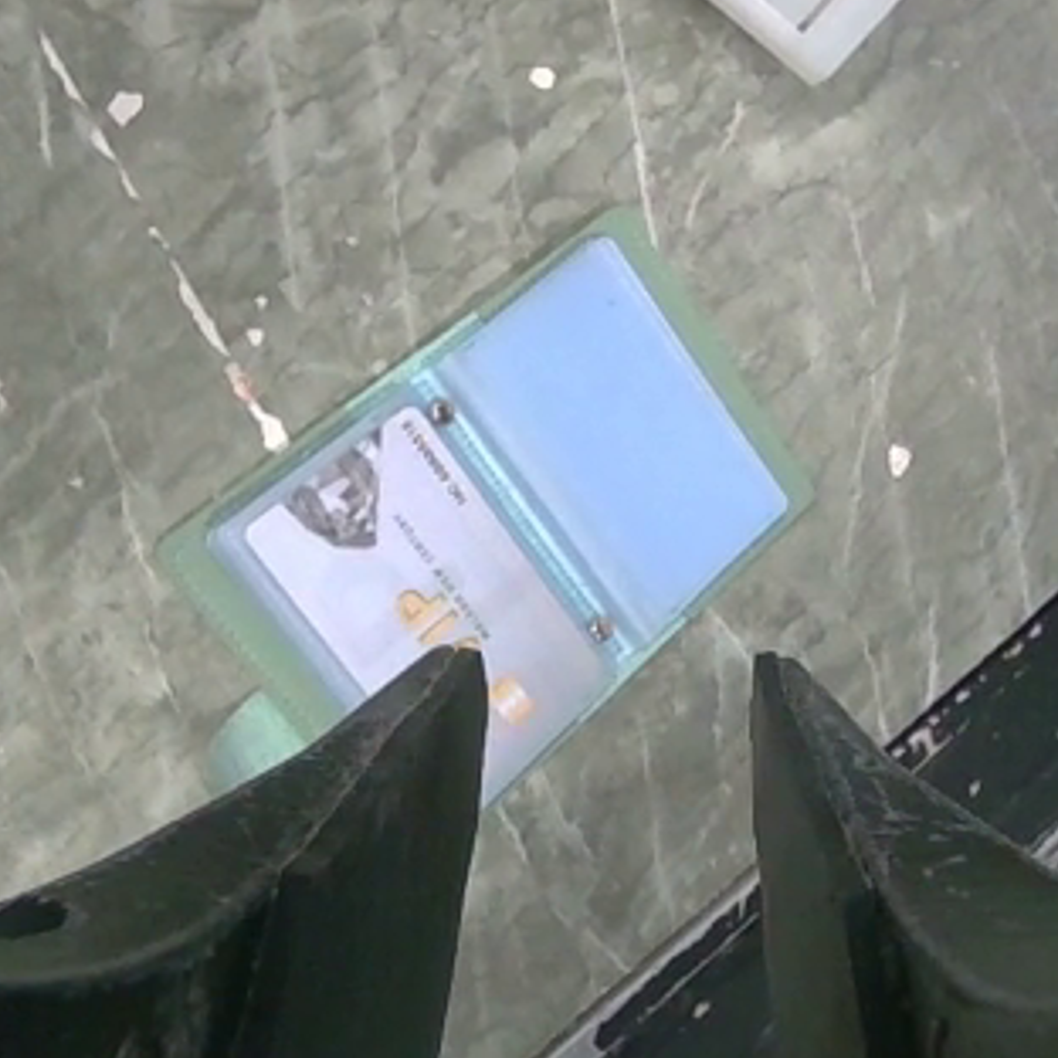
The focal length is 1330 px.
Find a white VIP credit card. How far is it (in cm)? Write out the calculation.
Position in the image: (381, 544)
Opposite edges: (319, 460), (544, 749)
Apparent size = sqrt((544 - 319)^2 + (749 - 460)^2) = 366 px
Real size ≈ 9.2 cm
Depth = focal length * real size / apparent size = 1330 * 9.2 / 366 = 33.4 cm
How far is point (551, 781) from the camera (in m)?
0.353
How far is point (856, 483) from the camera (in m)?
0.415
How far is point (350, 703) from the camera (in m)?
0.320
